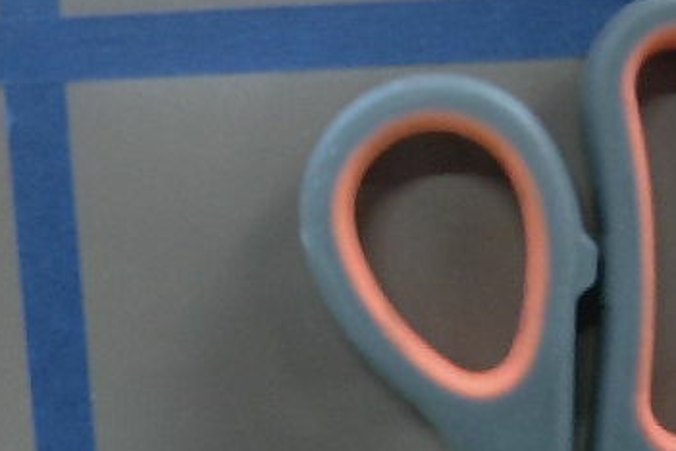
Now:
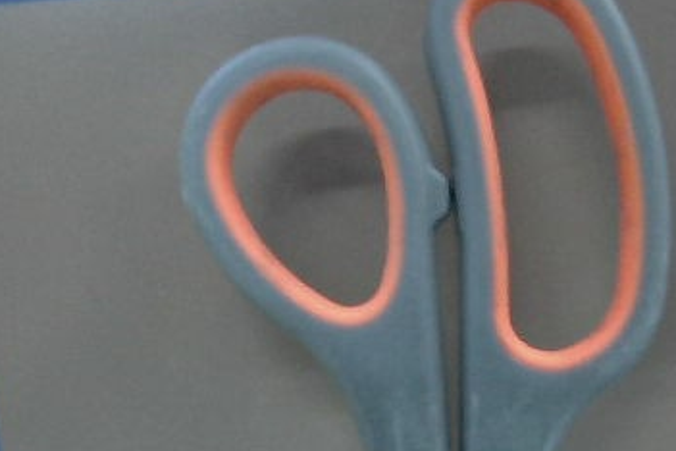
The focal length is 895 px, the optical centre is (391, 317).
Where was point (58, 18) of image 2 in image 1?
[212, 96]
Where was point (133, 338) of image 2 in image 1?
out of view
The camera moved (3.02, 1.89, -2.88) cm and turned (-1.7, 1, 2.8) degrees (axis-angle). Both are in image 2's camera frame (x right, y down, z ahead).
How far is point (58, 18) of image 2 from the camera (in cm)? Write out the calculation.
Same point in image 1: (212, 96)
Lens distortion: small
Corrected for the turn = (212, 96) rotated by (1.7, -1, -2.8) degrees = (183, 76)
Shift in x = 183 - 58 = 125 px
Pixels from centre = 183 - 391 = -208 px
Depth = (focal length · move right - pixels from centre · move ahead) / shift = (895 · 3.02 - (-208) · (-2.88)) / 125 = (2702.9 - 599.04) / 125 = 2103.86 / 125 = 16.8 cm
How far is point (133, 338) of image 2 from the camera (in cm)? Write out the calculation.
Same point in image 1: out of view, so can't triangulate
Estimated depth ≈ 17.6 cm
